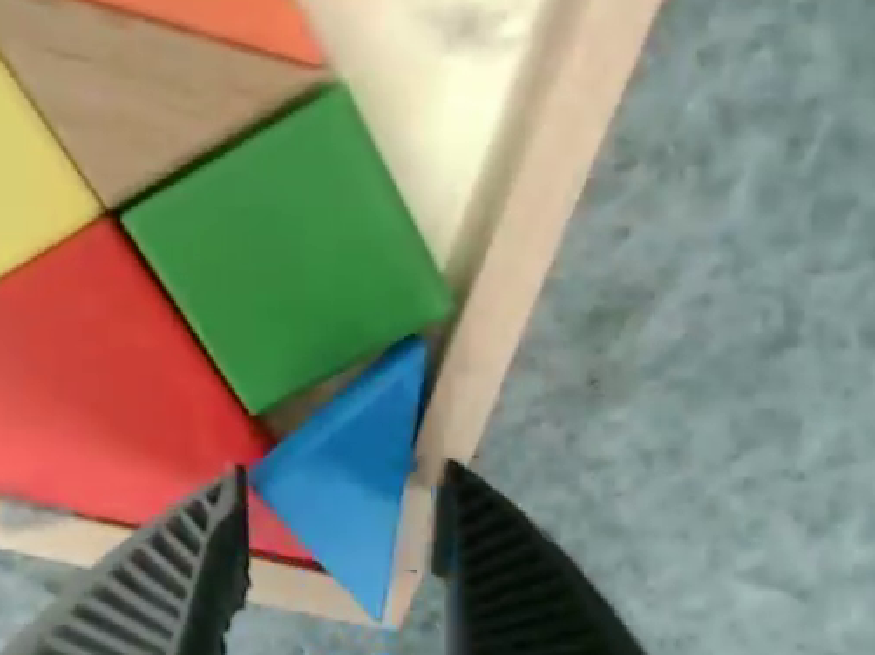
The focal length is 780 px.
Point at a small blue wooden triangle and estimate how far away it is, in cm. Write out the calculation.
Position in the image: (345, 472)
Edge pixels: (267, 454), (407, 480)
Size in pixels = sqrt((407 - 267)**2 + (480 - 454)**2) = 142 px
True size ~ 2.3 cm
Depth = focal length * true size / size in pixels = 780 * 2.3 / 142 = 12.6 cm
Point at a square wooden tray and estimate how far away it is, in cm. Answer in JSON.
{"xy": [523, 213], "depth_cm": 11.2}
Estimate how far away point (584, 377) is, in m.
0.13
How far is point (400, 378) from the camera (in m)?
0.12
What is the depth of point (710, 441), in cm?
13.1
